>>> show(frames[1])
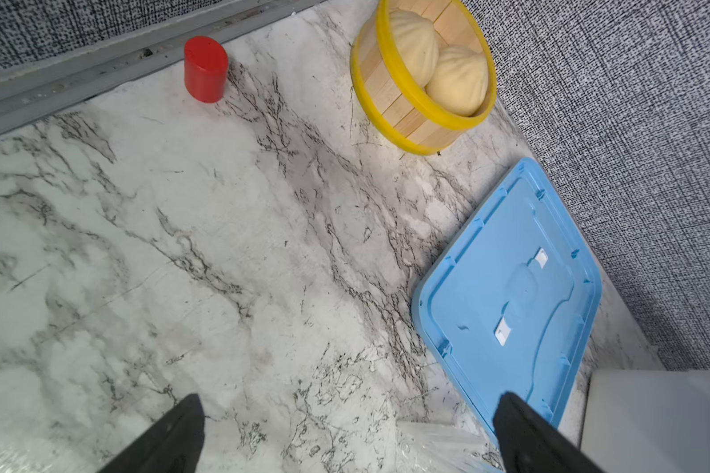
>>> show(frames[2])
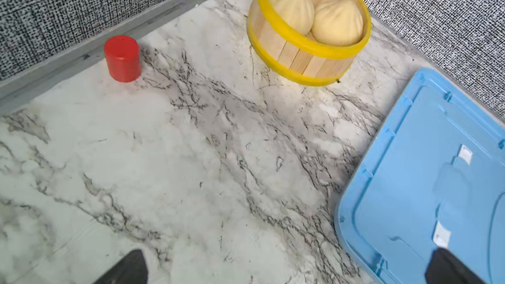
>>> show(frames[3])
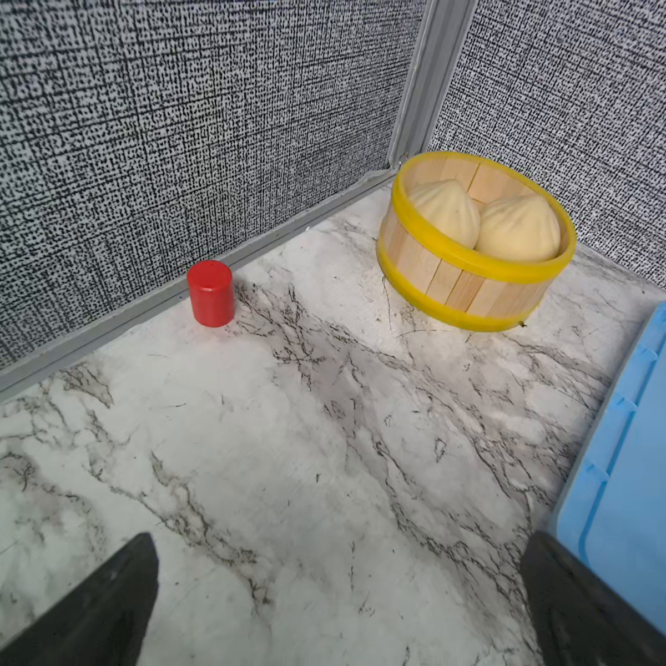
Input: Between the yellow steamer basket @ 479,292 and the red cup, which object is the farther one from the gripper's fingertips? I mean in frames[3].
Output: yellow steamer basket
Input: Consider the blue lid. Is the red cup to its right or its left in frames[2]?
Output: left
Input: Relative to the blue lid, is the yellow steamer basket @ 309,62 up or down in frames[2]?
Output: up
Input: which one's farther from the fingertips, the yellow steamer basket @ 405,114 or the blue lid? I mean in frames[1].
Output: blue lid
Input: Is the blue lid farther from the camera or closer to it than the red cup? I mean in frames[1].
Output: farther
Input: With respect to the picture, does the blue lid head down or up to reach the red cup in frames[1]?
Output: up
